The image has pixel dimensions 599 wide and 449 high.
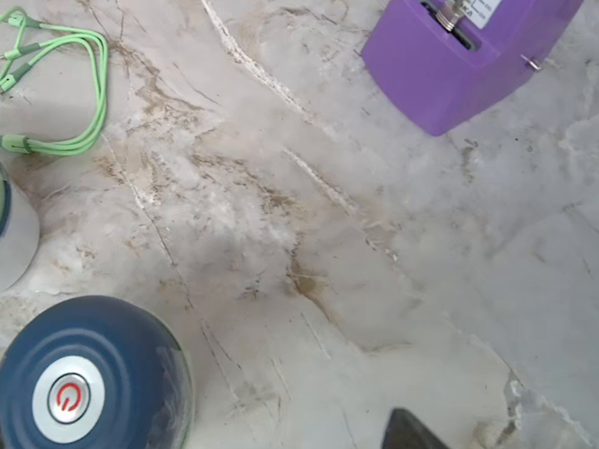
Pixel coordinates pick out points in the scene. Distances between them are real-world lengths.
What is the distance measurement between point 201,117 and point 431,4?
0.18 meters

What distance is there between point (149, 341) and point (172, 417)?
3.0cm

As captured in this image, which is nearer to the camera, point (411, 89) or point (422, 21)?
point (422, 21)

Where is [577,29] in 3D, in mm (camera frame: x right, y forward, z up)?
(216, 398, 149)

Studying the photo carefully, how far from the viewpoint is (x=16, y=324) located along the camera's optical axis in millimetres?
263

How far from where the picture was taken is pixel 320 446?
271 mm

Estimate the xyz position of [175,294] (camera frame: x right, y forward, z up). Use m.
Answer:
(-0.087, 0.286, -0.045)

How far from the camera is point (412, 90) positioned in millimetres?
336

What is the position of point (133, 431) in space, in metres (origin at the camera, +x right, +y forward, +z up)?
(-0.063, 0.156, -0.073)

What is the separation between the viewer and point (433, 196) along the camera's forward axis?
33.5cm

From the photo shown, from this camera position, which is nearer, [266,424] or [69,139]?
[266,424]

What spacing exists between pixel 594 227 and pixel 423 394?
0.16m

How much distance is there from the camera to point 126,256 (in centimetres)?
28.9

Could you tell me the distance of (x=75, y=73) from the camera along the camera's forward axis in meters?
0.33

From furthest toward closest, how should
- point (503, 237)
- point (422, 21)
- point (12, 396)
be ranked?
point (503, 237), point (422, 21), point (12, 396)

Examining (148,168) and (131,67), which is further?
(131,67)

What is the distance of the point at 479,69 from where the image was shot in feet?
0.97

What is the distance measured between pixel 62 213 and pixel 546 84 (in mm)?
384

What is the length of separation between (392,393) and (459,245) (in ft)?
0.34

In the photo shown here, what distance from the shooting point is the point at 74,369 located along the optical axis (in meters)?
0.16

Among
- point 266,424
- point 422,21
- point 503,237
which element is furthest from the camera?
point 503,237

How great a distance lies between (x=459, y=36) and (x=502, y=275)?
0.487ft

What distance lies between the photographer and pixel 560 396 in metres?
0.30
